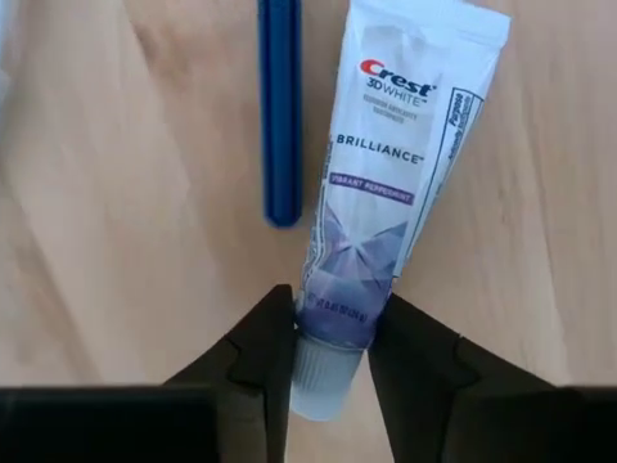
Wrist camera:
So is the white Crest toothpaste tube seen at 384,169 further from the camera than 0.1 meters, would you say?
No
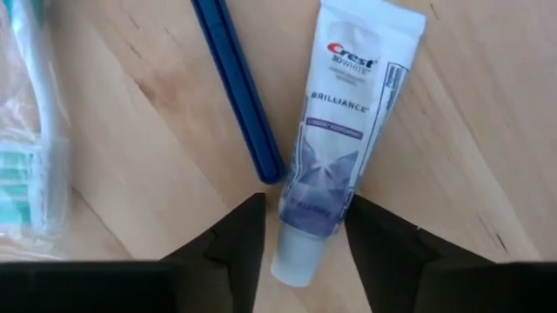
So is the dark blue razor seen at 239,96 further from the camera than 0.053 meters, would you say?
Yes
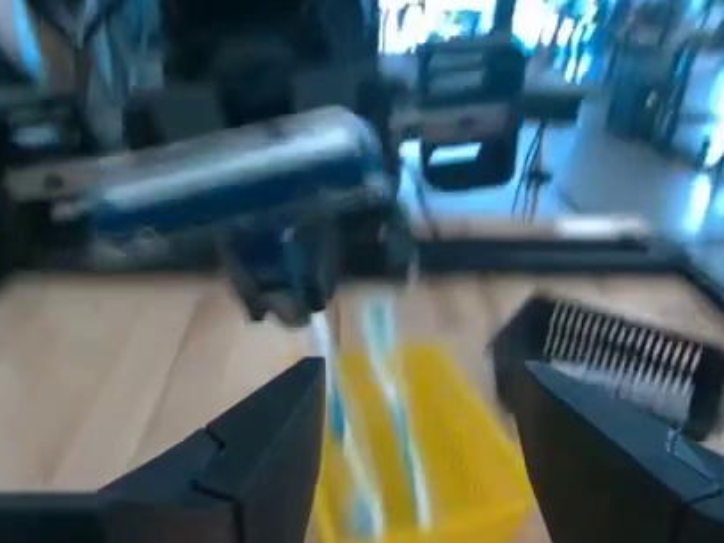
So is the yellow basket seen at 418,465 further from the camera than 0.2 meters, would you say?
Yes
